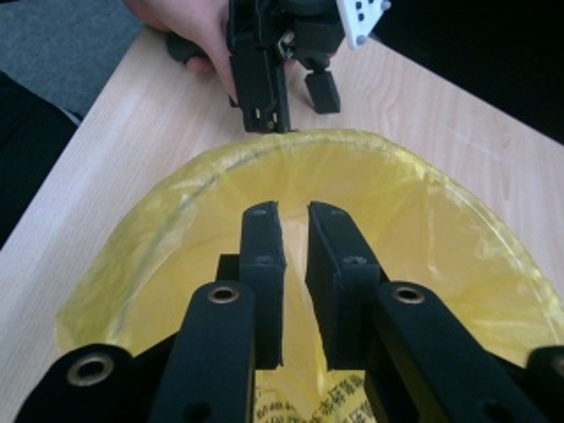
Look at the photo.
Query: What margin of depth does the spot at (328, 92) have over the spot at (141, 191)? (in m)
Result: Around 0.063 m, I think.
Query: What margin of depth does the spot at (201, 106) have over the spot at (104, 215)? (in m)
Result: Around 0.062 m, I think.
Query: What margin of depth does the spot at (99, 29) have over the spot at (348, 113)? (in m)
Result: Around 0.626 m, I think.
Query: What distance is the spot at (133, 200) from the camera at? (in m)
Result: It's about 0.269 m away.
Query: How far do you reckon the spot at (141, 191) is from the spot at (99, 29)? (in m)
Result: I get 0.960 m.
